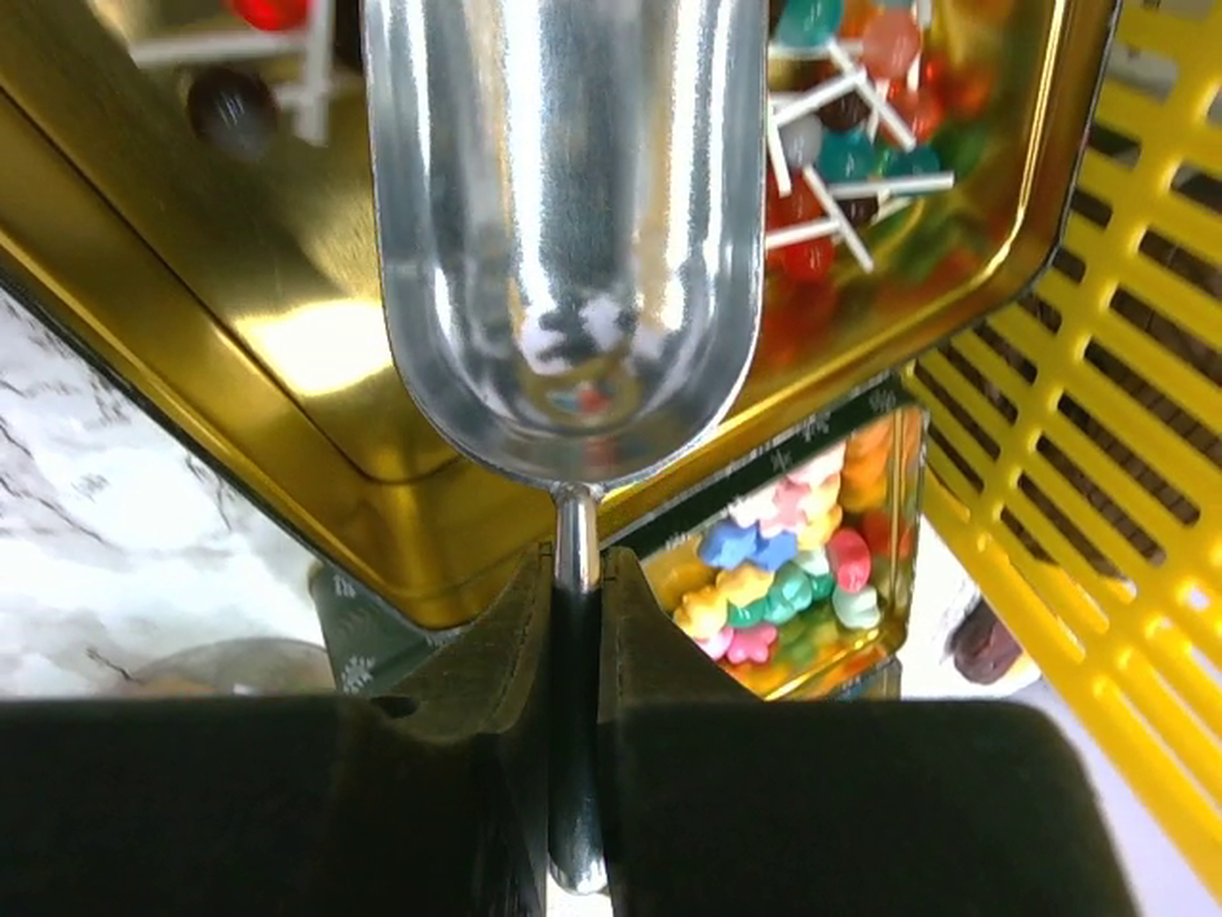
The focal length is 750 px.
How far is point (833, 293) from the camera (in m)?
0.198
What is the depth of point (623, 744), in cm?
3.2
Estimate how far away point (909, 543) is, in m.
0.254
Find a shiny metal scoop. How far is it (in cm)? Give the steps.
Position in the image: (569, 144)
Edge pixels: (390, 332), (755, 332)
Span in pixels = 755 - 390 = 365 px
Actual span ≈ 5.7 cm
Depth = focal length × actual span / span in pixels = 750 × 5.7 / 365 = 11.7 cm
